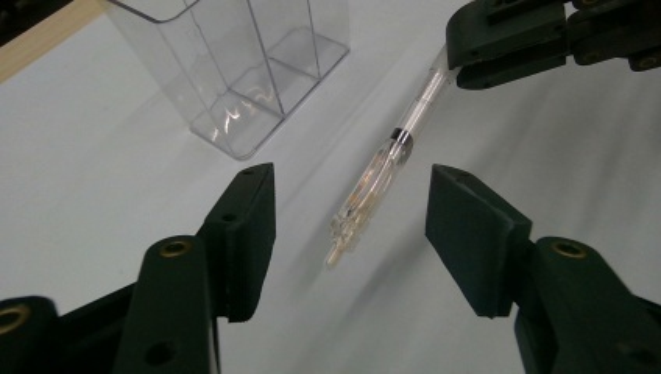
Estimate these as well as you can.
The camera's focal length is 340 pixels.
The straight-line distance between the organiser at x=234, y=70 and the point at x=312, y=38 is 6 cm.
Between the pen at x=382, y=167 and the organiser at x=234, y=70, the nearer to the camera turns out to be the pen.
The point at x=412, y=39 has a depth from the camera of 26 cm.
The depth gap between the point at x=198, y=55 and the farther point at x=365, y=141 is 7 cm.
